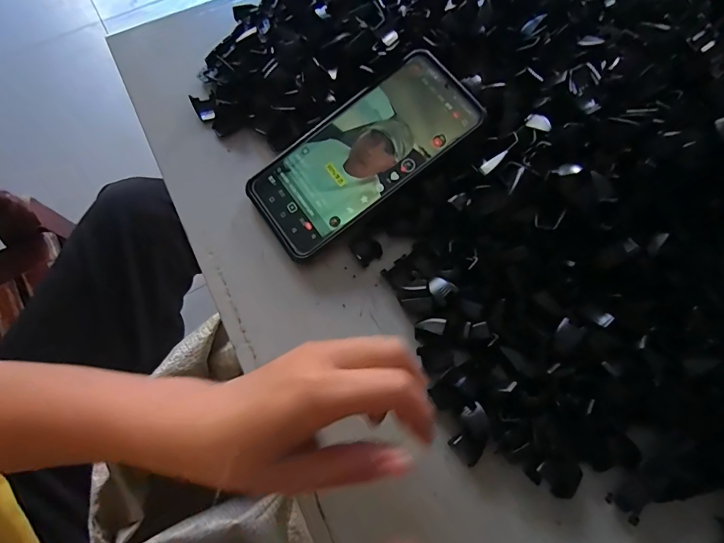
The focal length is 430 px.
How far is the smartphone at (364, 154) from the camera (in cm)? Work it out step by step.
Opposite edges: (270, 227), (459, 81)
Actual size parallel to the image plane ≈ 17.3 cm
Size in pixels = √((459 − 270)² + (227 − 81)²) = 239 px
Distance from the camera = focal length × actual size / size in pixels = 430 × 17.3 / 239 = 31.1 cm
